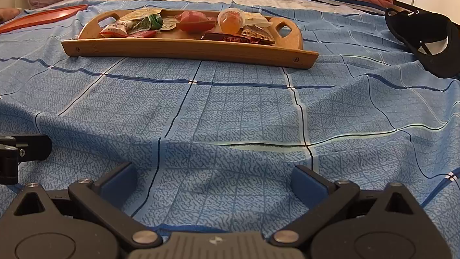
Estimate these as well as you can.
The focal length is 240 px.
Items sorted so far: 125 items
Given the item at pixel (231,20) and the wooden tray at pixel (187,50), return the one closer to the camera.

the wooden tray

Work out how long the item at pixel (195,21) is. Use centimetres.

~6.0 centimeters

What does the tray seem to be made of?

It seems to be made of wood.

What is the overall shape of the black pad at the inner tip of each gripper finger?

Roughly rectangular

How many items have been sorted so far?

So far, 125 items have been sorted.

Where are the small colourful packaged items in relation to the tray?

The small colourful packaged items are in the tray.

